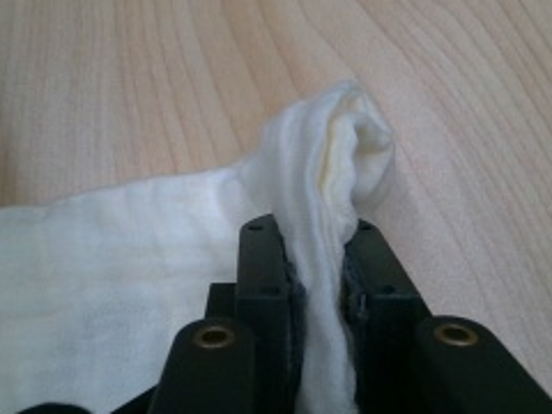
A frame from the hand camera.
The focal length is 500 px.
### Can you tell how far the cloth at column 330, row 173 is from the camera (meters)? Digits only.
0.094

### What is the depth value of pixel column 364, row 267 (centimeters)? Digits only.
8.0

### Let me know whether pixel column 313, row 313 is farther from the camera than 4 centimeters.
yes

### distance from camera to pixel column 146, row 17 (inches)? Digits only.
6.0

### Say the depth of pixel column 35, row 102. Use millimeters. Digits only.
139

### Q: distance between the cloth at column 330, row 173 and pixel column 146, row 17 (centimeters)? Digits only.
9.1

